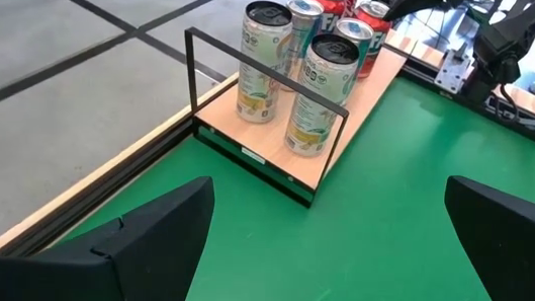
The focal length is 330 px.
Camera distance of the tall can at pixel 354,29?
about 0.443 m
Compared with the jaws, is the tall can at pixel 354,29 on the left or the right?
right
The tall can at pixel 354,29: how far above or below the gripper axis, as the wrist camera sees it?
0.037 m up
